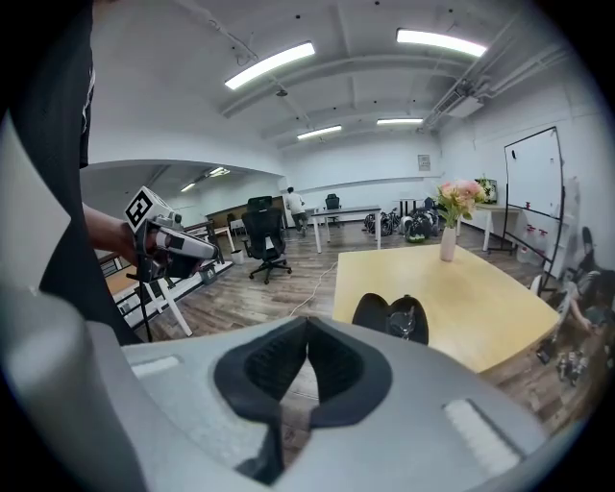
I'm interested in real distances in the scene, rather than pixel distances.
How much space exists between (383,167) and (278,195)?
3.98 meters

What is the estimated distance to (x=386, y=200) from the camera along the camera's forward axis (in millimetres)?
4566

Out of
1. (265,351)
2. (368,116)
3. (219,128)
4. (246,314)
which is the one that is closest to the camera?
(265,351)

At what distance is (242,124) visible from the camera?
9.972ft

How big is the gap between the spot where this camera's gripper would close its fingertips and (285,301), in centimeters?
159.1

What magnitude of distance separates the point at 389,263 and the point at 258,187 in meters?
6.03

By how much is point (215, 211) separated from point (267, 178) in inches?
118.64

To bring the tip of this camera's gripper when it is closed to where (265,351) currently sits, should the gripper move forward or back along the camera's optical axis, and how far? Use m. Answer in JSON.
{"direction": "back", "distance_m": 0.044}

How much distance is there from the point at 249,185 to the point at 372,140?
499.0 cm

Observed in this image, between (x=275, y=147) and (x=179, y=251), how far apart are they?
571.2 centimetres

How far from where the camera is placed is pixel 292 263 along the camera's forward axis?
2575 millimetres

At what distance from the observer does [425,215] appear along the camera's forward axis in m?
2.83

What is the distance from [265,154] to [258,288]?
4.22 m

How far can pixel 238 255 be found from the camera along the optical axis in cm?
288.0

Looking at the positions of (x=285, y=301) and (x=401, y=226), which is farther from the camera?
(x=401, y=226)

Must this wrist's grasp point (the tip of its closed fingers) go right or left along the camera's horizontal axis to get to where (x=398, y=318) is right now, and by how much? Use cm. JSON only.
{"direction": "right", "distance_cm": 19.3}

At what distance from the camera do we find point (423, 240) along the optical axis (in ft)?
8.17

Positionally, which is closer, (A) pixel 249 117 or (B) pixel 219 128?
(B) pixel 219 128

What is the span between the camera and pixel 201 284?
7.098 ft

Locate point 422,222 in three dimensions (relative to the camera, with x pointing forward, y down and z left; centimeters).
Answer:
(253.7, -48.8, -234.3)

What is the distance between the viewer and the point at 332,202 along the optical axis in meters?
4.99

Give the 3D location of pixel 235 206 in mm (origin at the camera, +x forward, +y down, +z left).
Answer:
(5988, -1789, 3252)

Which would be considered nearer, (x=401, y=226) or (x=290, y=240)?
(x=401, y=226)

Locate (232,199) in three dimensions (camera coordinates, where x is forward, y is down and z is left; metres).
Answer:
(5.918, -2.095, 3.433)

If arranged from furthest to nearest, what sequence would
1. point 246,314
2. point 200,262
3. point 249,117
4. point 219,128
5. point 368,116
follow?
point 368,116 → point 249,117 → point 219,128 → point 246,314 → point 200,262

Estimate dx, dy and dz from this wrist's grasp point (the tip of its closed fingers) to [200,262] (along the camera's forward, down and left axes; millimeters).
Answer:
(128, -22, 196)

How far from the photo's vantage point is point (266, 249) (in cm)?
190.7
